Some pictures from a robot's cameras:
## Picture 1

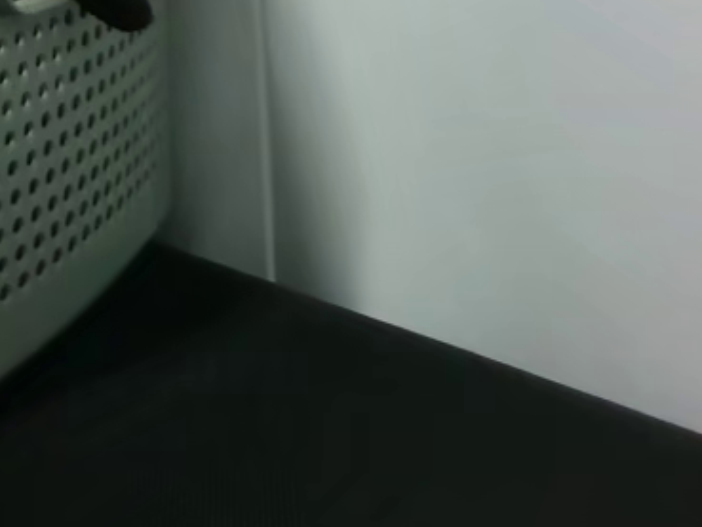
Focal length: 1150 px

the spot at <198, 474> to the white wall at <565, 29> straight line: 21.2cm
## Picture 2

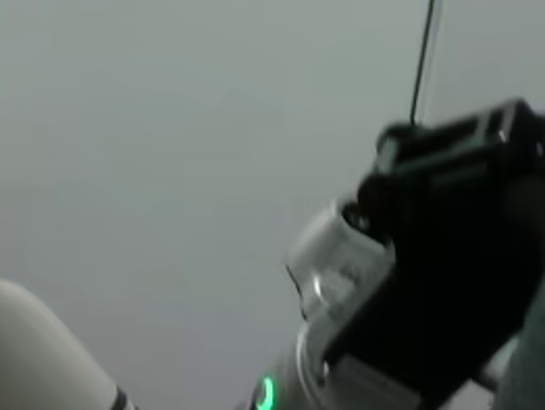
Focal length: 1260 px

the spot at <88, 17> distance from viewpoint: 73.1cm
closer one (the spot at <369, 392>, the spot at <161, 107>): the spot at <369, 392>
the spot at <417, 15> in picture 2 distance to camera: 75.5cm
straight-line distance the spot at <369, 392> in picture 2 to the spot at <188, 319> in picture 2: 32.3cm
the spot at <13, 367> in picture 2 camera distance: 46.7cm
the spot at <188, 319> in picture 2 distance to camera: 72.5cm
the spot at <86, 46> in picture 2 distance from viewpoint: 72.9cm
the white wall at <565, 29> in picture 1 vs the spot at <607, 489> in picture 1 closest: the spot at <607, 489> in picture 1
